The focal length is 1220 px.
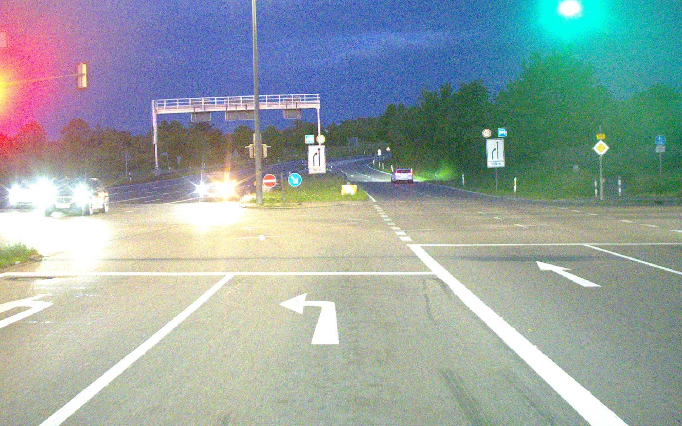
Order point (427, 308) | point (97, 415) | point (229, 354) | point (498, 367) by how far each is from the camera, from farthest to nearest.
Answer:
point (427, 308)
point (229, 354)
point (498, 367)
point (97, 415)

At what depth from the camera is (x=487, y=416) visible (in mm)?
8084

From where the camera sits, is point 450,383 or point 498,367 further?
point 498,367

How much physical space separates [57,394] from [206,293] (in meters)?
7.77

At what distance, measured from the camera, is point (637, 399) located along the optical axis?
28.3 ft

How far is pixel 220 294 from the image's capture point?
652 inches

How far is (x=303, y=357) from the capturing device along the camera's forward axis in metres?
10.7

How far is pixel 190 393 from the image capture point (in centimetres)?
902

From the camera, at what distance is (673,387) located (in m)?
9.17

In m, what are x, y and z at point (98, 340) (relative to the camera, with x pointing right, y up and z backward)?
(-2.34, -1.27, -11.85)

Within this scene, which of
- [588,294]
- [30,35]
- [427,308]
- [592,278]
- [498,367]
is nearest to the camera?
[498,367]

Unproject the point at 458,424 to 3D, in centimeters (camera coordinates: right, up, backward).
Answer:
(78, -139, -789)

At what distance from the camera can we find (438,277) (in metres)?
19.0

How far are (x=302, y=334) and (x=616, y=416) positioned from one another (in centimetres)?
467

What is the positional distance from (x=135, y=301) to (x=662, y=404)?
8747 millimetres

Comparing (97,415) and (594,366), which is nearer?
(97,415)

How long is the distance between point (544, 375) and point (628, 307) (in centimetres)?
547

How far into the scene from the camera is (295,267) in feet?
69.7

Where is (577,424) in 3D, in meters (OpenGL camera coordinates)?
(1.53, -1.37, -7.79)

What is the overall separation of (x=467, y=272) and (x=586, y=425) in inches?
480

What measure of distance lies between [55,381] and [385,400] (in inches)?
103

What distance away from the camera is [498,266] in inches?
837

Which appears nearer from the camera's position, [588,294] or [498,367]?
[498,367]
